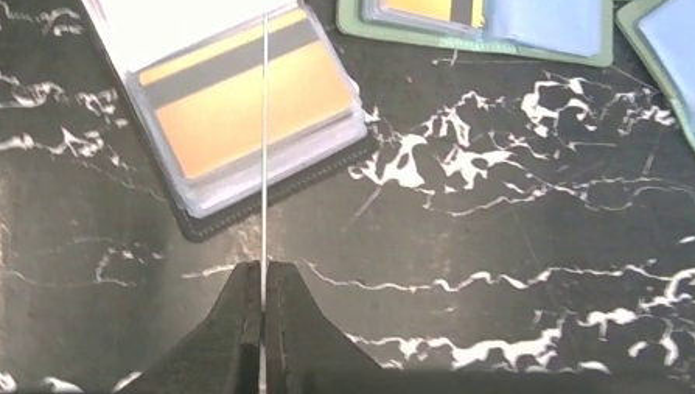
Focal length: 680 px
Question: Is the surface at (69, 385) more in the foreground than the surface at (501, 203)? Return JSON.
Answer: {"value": true}

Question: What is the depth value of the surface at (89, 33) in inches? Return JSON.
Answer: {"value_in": 12.1}

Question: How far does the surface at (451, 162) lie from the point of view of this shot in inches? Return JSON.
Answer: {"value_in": 14.1}

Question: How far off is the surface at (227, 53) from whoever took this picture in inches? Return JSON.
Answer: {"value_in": 12.1}

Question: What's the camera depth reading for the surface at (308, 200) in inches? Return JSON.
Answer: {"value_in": 13.2}

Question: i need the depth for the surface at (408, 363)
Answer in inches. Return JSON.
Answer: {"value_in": 13.5}

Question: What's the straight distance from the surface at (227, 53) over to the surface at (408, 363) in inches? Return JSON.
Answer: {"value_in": 6.9}

